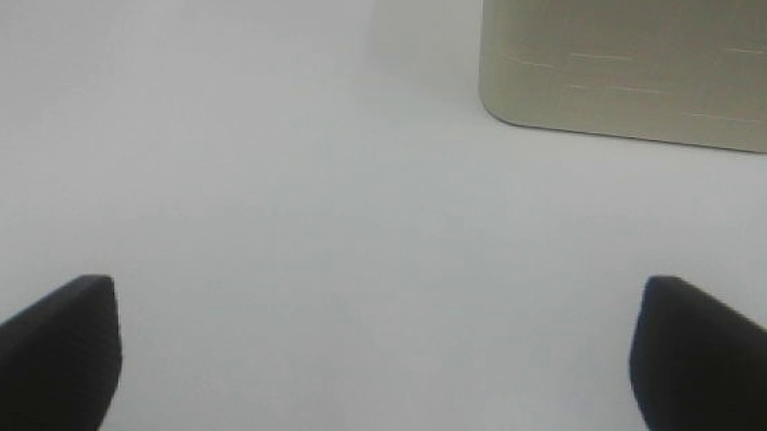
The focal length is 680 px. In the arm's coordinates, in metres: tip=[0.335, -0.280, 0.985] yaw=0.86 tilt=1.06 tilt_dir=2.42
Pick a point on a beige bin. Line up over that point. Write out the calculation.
Beige bin: at (635, 10)
Where the gripper would land: below the image
Error right in the image ≈ 0.149 m
Error up in the image ≈ 0.241 m
Image right, in the arm's axes = (cos(yaw), sin(yaw)) = (cos(0.86), sin(0.86)) = (0.652, 0.758)
Image up, in the arm's axes = (-sin(yaw), cos(yaw)) = (-0.758, 0.652)
Move = error right × image right + error up × image up = 0.149 × (0.652, 0.758) + 0.241 × (-0.758, 0.652) = (-0.086, 0.270) m
Goal = tip + move = (0.335, -0.280) + (-0.086, 0.270) = (0.249, -0.010) m
Length of the move = √((-0.086)² + 0.270²) = 0.283 m
Already lined up (within 0.02 m)? 0.283 ≥ 0.02, so no
